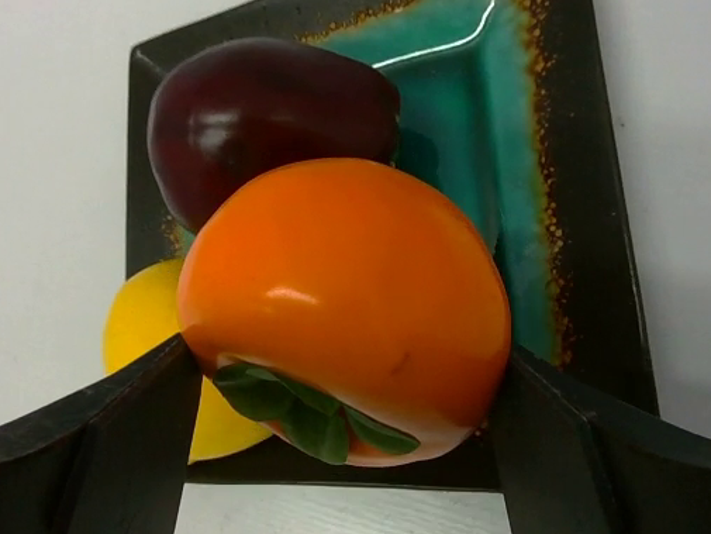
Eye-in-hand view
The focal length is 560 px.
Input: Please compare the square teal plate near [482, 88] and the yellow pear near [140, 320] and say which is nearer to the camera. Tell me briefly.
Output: The closer one is the yellow pear.
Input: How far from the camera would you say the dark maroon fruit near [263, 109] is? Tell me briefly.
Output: It's 6.5 inches away.
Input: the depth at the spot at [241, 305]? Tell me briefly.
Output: I'd say 4.4 inches.
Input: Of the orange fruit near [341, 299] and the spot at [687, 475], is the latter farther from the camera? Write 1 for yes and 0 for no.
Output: 0
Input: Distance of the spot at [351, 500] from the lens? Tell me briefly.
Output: 8.7 inches from the camera.
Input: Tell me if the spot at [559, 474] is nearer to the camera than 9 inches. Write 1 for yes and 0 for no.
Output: 1
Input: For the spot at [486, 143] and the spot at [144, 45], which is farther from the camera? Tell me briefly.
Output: I'd go with the spot at [144, 45].
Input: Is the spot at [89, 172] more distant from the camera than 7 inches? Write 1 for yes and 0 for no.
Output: 1
